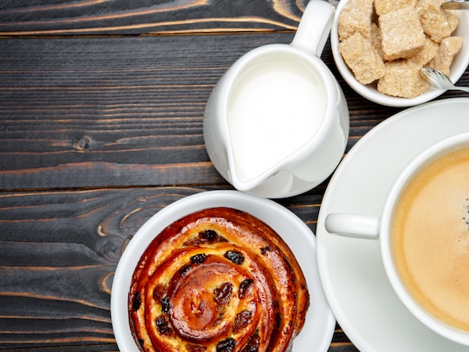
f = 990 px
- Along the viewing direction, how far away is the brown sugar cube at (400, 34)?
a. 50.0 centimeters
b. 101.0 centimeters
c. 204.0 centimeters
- a. 50.0 centimeters
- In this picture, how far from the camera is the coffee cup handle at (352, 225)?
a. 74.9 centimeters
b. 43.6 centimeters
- b. 43.6 centimeters
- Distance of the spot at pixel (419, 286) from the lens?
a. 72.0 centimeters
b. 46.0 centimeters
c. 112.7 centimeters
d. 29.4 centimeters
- b. 46.0 centimeters
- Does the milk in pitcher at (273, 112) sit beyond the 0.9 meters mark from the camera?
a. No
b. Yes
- a. No
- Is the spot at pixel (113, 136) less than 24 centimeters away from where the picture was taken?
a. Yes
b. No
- b. No
